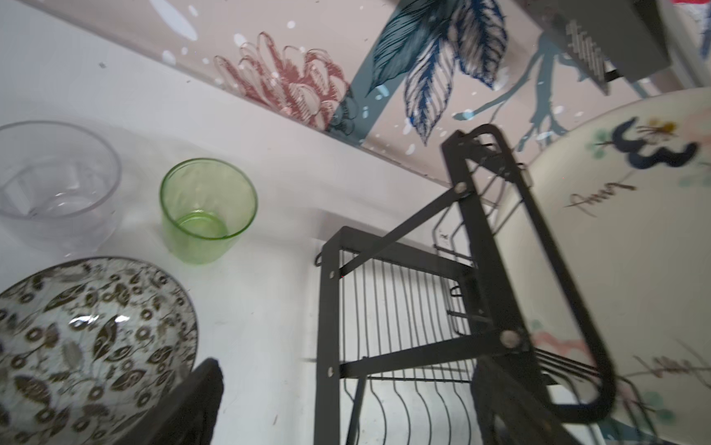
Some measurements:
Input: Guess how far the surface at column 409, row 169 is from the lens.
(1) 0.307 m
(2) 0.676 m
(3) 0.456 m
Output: (2) 0.676 m
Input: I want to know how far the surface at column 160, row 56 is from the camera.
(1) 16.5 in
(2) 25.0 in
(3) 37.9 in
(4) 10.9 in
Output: (1) 16.5 in
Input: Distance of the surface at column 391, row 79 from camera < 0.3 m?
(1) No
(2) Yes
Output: (1) No
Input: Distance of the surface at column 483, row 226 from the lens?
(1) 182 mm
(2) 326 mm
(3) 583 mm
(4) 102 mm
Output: (1) 182 mm
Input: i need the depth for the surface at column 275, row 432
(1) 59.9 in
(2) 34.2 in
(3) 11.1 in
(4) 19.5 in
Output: (3) 11.1 in
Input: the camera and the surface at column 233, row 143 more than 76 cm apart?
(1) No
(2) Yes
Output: (1) No
